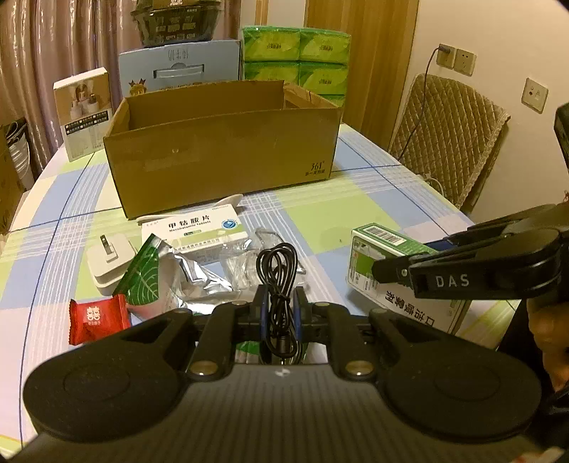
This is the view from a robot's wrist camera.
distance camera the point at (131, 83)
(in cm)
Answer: Around 45.6 cm
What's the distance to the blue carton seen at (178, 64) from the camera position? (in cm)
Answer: Around 47.1 cm
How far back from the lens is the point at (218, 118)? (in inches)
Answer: Around 12.0 in
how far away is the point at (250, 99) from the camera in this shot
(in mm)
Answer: Around 508 mm
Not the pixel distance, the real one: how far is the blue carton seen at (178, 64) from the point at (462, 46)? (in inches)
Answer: Around 37.1 in
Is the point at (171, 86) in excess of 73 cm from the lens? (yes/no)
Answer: No
